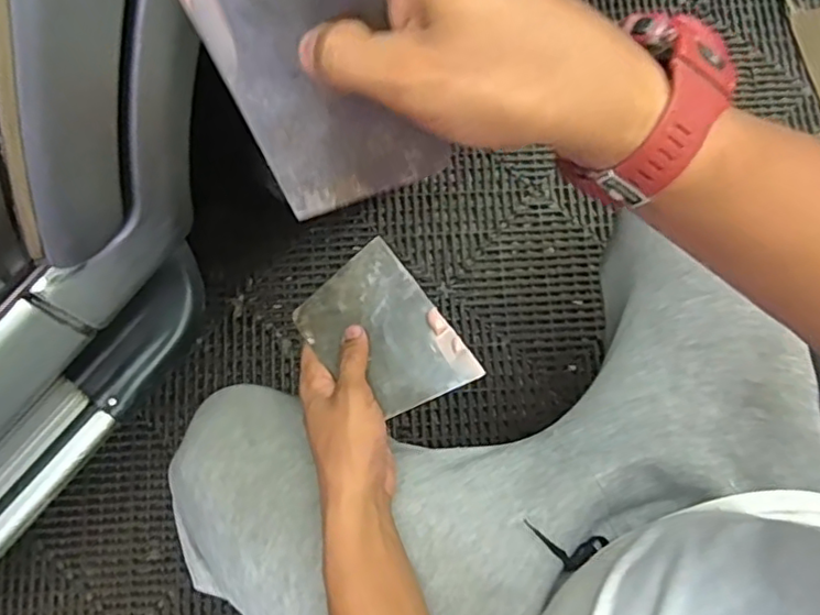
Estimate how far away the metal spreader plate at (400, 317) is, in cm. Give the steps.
Edges: (341, 267), (443, 396)
Real size ≈ 13.0 cm
Size in pixels = sqrt((443 - 341)^2 + (396 - 267)^2) = 164 px
Focal length ≈ 660 px
Depth = focal length * real size / size in pixels = 660 * 13.0 / 164 = 52.3 cm
